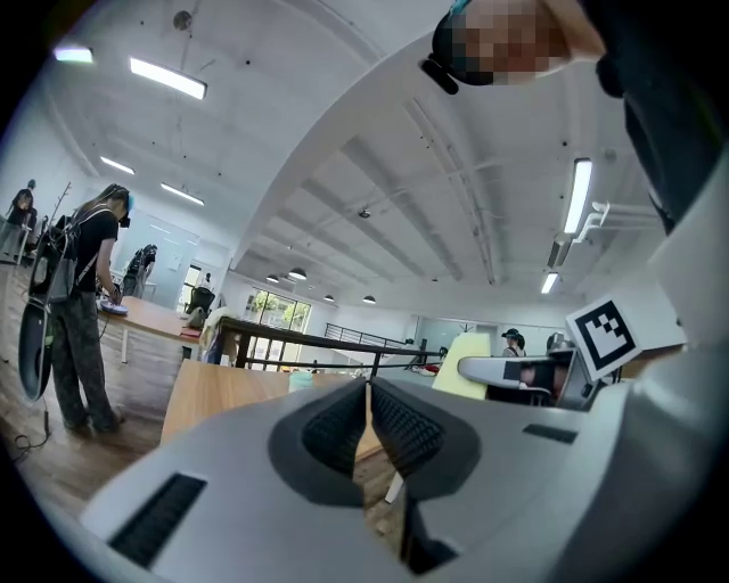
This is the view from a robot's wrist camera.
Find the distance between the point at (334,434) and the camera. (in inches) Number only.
2.7

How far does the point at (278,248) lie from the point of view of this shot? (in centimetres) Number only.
549.4

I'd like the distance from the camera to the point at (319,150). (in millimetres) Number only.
894

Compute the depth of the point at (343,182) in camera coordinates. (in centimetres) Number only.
288.4

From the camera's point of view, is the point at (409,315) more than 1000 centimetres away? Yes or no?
no

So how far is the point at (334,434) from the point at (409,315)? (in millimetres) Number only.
6102

